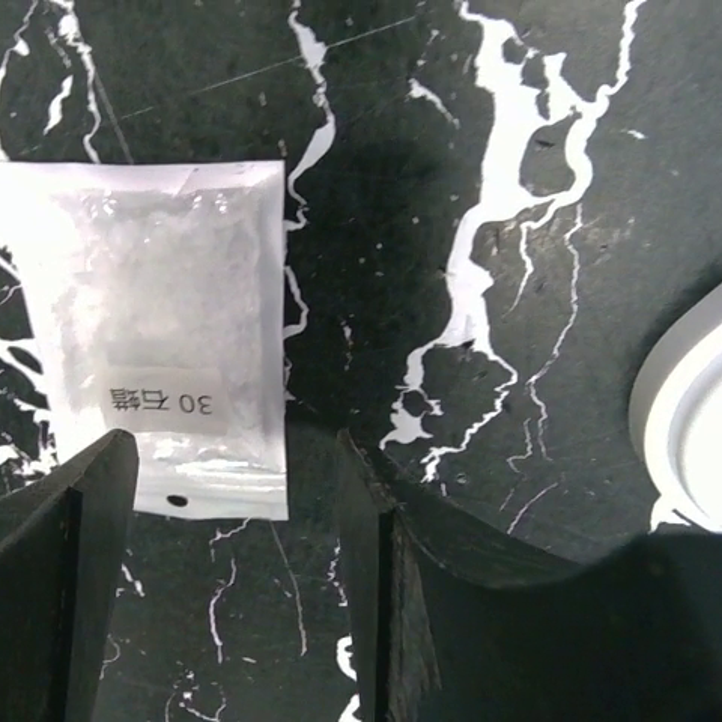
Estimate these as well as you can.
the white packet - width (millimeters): 58
